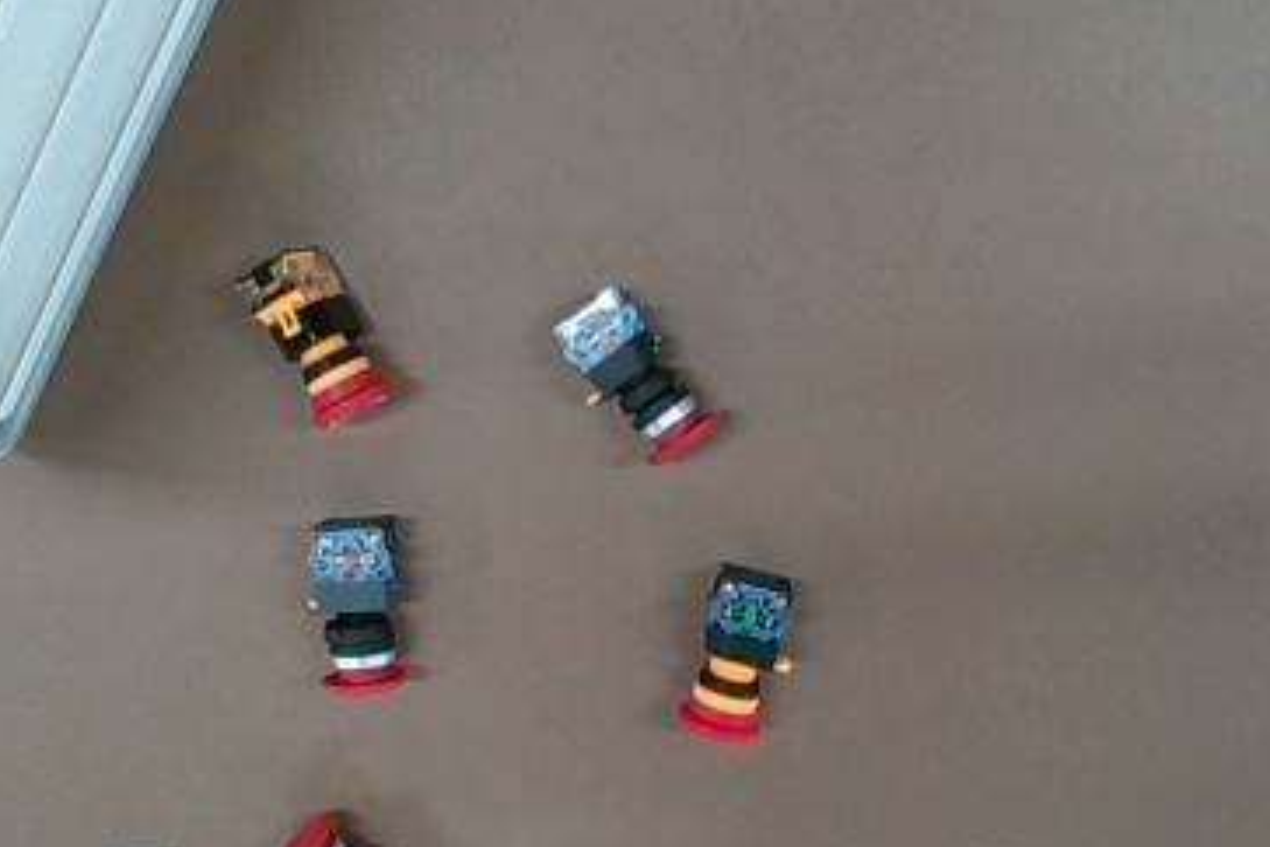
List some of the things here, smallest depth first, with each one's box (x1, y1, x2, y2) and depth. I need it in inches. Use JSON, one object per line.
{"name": "small toy figure", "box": [234, 245, 392, 427], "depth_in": 23.6}
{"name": "small toy figure", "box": [553, 287, 721, 466], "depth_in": 23.8}
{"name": "small toy figure", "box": [679, 564, 794, 742], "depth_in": 23.9}
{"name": "small toy figure", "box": [308, 514, 406, 696], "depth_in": 24.2}

